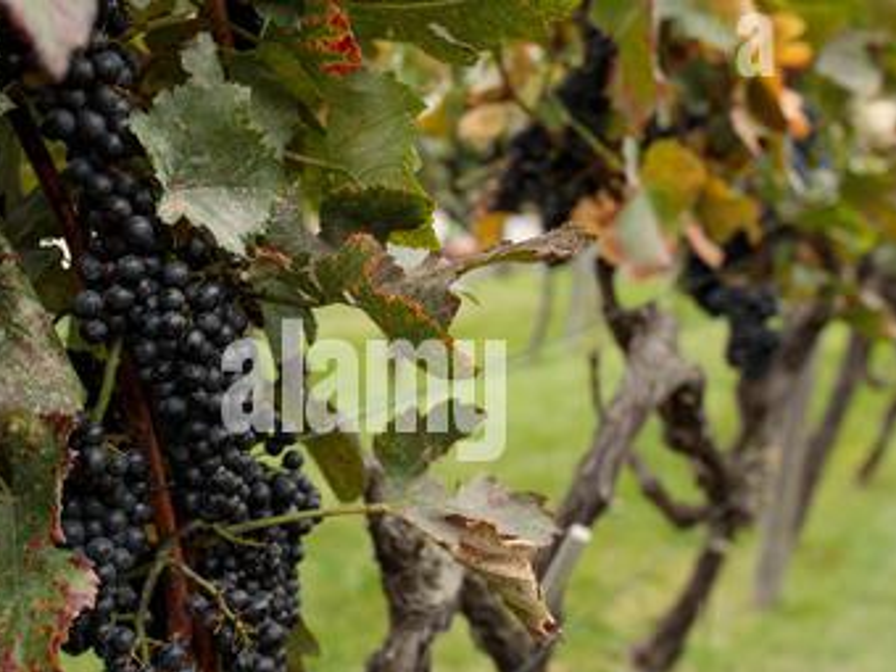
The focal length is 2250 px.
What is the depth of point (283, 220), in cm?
106.5
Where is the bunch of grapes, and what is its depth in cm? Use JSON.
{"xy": [117, 610], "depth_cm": 107.0}
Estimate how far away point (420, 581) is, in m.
1.455
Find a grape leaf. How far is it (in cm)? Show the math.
Position in the image: (391, 283)
Opposite edges: (254, 283), (588, 241)
Span in pixels = sqrt((588 - 254)^2 + (283 - 241)^2) = 337 px
True span ≈ 15.3 cm
Depth = focal length * true span / span in pixels = 2250 * 15.3 / 337 = 102.2 cm
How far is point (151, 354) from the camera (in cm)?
101.5
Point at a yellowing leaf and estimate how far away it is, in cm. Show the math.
Position in the image: (491, 541)
Opposite edges: (433, 483), (554, 631)
Span in pixels = sqrt((554 - 433)^2 + (631 - 483)^2) = 191 px
True span ≈ 9.3 cm
Depth = focal length * true span / span in pixels = 2250 * 9.3 / 191 = 109.6 cm
